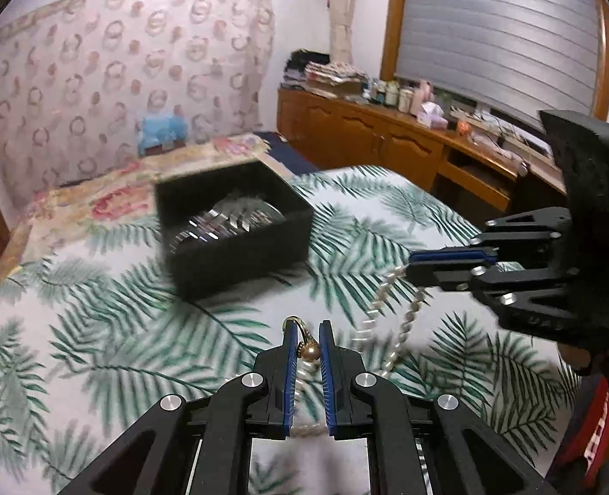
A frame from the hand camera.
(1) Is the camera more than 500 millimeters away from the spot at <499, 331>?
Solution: no
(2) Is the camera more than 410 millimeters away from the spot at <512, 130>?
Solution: yes
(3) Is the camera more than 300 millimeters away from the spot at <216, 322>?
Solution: no
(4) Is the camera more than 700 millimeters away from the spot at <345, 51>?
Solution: yes
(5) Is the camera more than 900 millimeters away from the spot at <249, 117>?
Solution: yes
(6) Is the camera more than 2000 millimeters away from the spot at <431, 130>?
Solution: no
